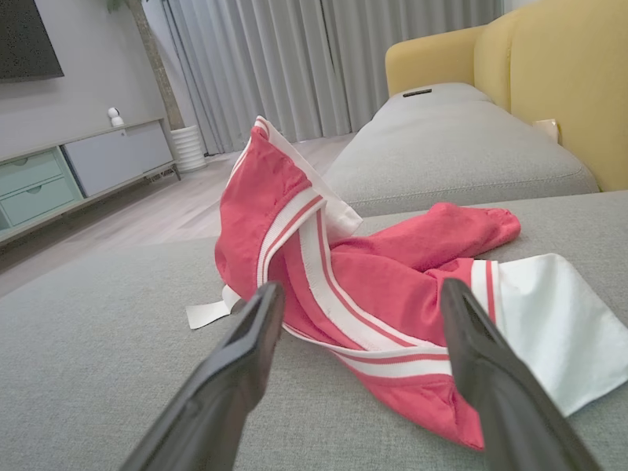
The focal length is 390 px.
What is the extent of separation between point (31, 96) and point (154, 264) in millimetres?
2828

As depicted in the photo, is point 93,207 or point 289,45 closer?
point 93,207

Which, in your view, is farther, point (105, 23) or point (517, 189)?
point (105, 23)

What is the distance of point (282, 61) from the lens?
12.908 ft

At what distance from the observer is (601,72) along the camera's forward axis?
2.140ft

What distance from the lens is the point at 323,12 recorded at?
366.6 cm

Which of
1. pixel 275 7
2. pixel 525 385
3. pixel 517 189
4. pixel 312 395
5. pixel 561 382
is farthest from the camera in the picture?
pixel 275 7

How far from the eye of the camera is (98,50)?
3233mm

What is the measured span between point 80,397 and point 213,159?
3983 mm

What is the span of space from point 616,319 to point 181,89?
4480 mm

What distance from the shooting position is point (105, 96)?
3.25 meters

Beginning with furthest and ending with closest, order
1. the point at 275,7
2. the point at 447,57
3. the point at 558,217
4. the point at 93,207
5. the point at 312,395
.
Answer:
the point at 275,7 → the point at 93,207 → the point at 447,57 → the point at 558,217 → the point at 312,395

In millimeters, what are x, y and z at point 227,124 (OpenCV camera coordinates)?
(-914, -1183, 4346)

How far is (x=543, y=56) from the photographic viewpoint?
102.7cm

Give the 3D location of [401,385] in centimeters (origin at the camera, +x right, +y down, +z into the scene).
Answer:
(4.8, 8.3, 20.6)

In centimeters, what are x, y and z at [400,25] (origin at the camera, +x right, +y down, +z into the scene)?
(78.7, -189.7, 353.4)

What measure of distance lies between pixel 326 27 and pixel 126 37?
1.72 m

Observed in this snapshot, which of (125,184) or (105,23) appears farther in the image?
(105,23)

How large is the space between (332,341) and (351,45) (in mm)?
3942

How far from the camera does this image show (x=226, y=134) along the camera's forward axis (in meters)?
4.39

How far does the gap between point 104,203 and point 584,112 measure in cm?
317.0

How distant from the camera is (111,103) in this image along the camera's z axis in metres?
3.30

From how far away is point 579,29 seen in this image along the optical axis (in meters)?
0.75
